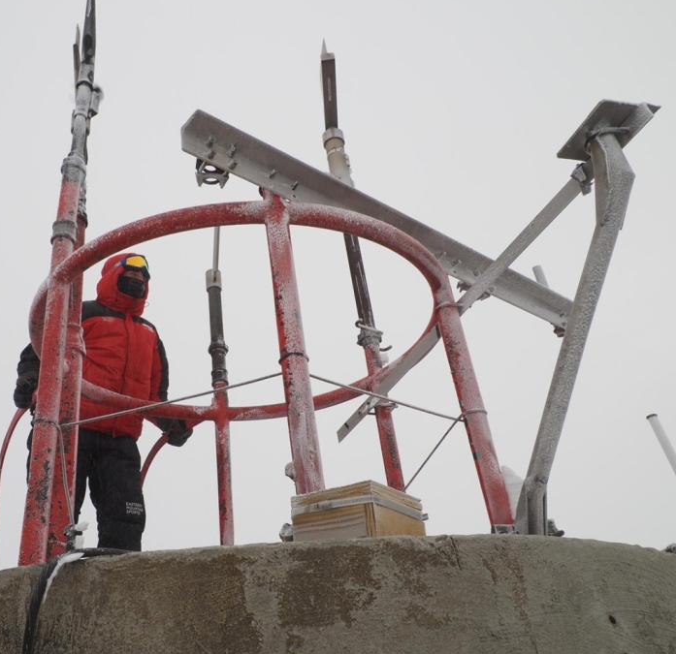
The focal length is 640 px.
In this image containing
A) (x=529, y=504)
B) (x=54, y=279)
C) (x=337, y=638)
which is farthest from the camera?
(x=54, y=279)

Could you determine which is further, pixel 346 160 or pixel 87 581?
pixel 346 160

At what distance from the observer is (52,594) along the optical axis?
5.36 feet

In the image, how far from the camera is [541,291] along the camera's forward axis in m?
4.15

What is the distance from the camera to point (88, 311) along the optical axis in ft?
16.7

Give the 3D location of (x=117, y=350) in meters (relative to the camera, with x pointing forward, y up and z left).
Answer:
(4.87, -0.18, 1.68)

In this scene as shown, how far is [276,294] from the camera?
9.43ft

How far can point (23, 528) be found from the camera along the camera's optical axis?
2501 millimetres

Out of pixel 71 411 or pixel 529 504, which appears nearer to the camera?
pixel 529 504

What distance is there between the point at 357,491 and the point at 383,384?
2.29 metres

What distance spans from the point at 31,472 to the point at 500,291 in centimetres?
280

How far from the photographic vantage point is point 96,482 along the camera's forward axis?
15.6ft

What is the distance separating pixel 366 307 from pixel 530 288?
235cm

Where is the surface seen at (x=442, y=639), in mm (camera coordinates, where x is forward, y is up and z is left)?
(1582, -774, -259)

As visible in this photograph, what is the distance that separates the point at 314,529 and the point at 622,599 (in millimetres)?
927

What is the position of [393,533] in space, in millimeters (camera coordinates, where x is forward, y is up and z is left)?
(2055, -663, -177)

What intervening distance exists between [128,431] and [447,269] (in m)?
2.68

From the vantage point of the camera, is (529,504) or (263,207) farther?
(263,207)

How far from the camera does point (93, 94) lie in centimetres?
427

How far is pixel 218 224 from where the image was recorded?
3.16 meters

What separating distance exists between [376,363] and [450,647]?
163 inches

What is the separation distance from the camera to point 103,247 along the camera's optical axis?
3.09 meters

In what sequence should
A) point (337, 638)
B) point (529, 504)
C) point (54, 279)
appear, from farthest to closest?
point (54, 279) > point (529, 504) > point (337, 638)
